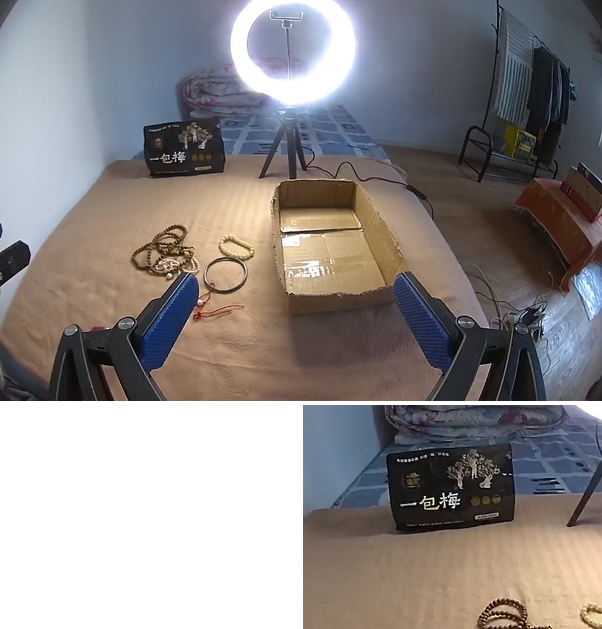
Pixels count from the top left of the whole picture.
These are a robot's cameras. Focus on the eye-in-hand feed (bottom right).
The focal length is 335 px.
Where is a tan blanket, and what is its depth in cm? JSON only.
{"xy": [407, 592], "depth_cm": 48.3}
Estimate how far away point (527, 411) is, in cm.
122.2
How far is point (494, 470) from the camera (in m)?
0.615
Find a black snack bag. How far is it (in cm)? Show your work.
Pixel: (451, 486)
Edges: (389, 493), (514, 481)
Apparent size = √((514 − 389)² + (493 − 481)²) = 126 px
Real size ≈ 23.7 cm
Depth = focal length × real size ÷ apparent size = 335 × 23.7 ÷ 126 = 63.0 cm
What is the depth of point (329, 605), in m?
0.456
